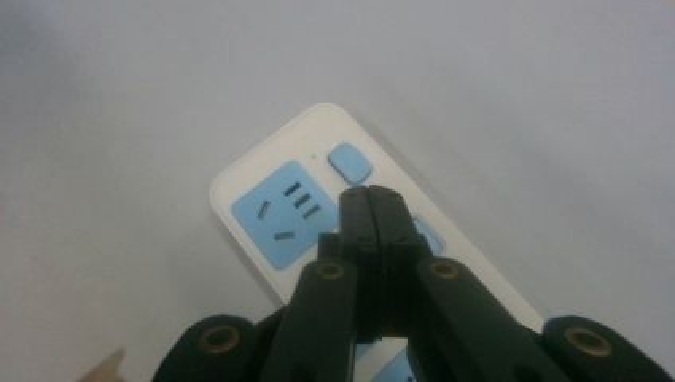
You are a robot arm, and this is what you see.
Estimate how far the spot at [495, 40] lies from the spot at [169, 300] in the physical scene. In cm, please. Round it. Digits only.
22
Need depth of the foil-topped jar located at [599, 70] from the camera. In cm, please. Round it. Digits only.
Not found.
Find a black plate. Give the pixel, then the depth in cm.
No black plate visible.
